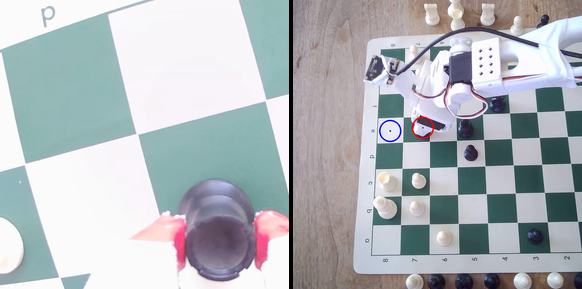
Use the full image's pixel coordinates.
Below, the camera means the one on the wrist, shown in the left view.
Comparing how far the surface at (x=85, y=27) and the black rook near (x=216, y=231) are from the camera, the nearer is the black rook near (x=216, y=231).
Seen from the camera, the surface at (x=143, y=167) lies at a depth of 140 mm.
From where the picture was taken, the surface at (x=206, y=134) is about 136 mm away.
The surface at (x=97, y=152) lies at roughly 142 mm from the camera.
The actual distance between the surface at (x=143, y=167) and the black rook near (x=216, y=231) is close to 37 mm.
